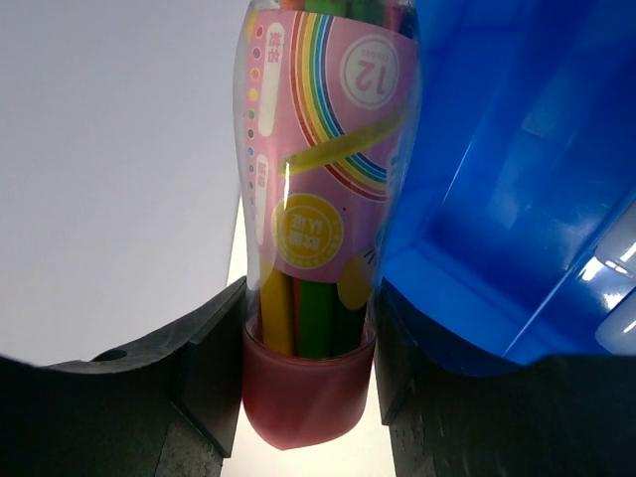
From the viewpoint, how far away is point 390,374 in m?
0.100

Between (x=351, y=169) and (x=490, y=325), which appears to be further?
(x=490, y=325)

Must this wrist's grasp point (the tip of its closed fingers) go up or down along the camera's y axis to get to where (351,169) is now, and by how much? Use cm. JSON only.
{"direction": "up", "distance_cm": 3.4}

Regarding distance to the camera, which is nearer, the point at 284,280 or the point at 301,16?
the point at 301,16

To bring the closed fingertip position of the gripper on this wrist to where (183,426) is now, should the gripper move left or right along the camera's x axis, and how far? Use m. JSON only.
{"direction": "left", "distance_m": 0.021}

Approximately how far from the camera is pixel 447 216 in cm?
23.8

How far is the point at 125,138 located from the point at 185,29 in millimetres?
91

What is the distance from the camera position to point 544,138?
0.626ft

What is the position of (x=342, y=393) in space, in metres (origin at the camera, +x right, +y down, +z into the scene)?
(0.004, 0.045, 0.111)

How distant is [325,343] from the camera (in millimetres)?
104

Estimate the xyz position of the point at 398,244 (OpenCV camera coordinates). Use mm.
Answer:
(42, 5, 226)

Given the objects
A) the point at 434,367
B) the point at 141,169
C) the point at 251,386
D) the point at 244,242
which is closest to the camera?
the point at 434,367

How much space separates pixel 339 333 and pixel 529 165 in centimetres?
15.2

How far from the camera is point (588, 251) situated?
188 millimetres

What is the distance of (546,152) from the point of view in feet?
0.629

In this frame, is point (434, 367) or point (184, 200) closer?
point (434, 367)

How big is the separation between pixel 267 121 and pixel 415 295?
149mm

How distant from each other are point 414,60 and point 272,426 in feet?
0.349

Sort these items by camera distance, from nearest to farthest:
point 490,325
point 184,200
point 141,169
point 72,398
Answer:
point 72,398
point 490,325
point 141,169
point 184,200

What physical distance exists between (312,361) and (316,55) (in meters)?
0.075

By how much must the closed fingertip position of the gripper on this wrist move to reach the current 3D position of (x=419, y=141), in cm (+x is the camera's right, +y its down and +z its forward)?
(4.7, -6.1, 2.4)

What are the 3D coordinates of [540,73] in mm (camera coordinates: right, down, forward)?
(101, -77, 183)

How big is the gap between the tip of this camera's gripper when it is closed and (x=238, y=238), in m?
0.310

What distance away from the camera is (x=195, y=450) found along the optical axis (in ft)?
0.263

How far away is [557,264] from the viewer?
20.1 centimetres

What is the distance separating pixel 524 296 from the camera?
0.720 feet

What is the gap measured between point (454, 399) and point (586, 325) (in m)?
0.190
